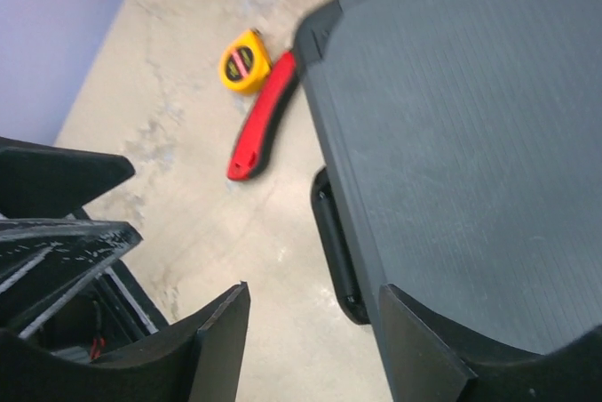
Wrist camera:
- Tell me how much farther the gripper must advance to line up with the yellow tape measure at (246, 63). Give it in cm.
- Still 30.9 centimetres.
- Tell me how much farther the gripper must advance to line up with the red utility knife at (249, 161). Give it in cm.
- Still 22.8 centimetres.
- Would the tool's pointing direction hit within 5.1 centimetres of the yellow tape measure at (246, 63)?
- No.
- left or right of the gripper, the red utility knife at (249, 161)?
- Left, judging by the image.
